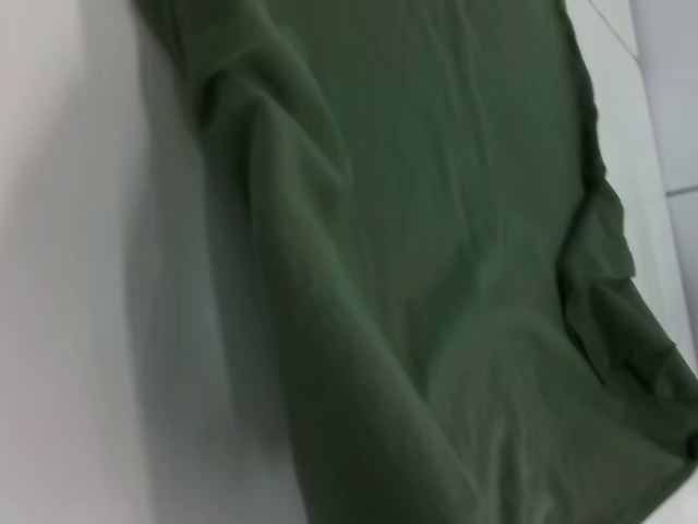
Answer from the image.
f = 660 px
Along the camera's viewing axis, pixel (399, 147) is 34.2 cm out.
The z-distance from the camera to pixel (494, 58) is 46.7 cm.
The camera is separated from pixel (520, 127) by 48.5 cm.
The camera sees pixel (40, 76) at a depth of 18.4 cm.
From the lens, pixel (436, 169) is about 36.8 cm away.
